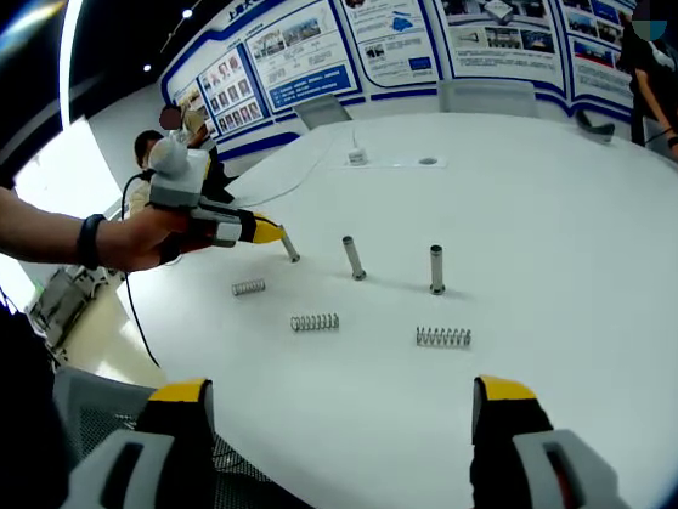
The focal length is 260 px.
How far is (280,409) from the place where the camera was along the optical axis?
0.658ft

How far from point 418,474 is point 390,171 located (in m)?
0.516

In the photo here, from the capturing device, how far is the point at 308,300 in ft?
0.988

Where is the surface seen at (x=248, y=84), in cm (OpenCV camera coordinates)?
(-108.8, -204.2, 243.2)

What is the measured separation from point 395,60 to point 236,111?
2.169 metres

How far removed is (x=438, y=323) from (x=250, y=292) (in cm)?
25.0

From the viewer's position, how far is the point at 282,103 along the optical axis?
2.470 m

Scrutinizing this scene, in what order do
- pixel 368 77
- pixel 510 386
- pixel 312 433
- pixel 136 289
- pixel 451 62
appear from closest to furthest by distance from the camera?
pixel 510 386
pixel 312 433
pixel 136 289
pixel 451 62
pixel 368 77

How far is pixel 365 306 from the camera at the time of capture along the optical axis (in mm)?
270

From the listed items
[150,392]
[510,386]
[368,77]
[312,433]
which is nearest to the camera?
[510,386]

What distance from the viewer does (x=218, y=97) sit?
2.747 metres

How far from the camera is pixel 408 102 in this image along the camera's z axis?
6.190ft

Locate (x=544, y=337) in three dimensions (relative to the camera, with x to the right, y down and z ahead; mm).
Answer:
(191, 75, 171)

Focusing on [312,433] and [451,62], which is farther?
[451,62]

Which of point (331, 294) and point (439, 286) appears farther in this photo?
point (331, 294)

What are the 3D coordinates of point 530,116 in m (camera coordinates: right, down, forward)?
(0.759, -0.565, 0.696)

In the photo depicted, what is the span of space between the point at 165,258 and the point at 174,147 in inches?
5.11

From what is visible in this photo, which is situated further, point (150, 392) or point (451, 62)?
point (451, 62)

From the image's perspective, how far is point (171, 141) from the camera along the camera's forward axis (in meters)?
0.208

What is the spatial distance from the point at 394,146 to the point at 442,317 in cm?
55.4

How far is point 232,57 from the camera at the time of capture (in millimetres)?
2209

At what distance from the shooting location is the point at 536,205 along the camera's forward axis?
1.009ft

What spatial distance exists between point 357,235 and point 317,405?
245mm
